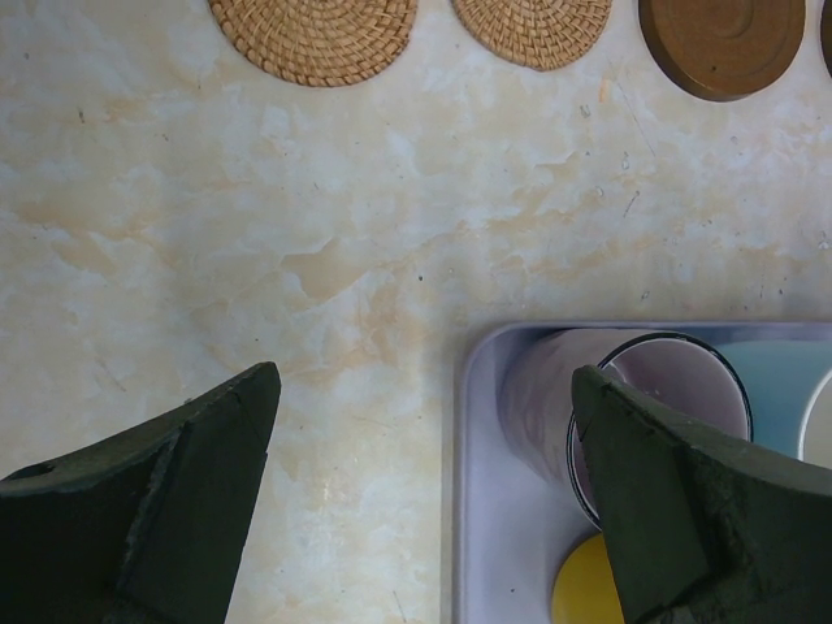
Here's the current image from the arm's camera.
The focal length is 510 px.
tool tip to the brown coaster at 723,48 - 0.30 m
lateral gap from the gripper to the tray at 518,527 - right 0.05 m
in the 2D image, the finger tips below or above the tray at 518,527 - above
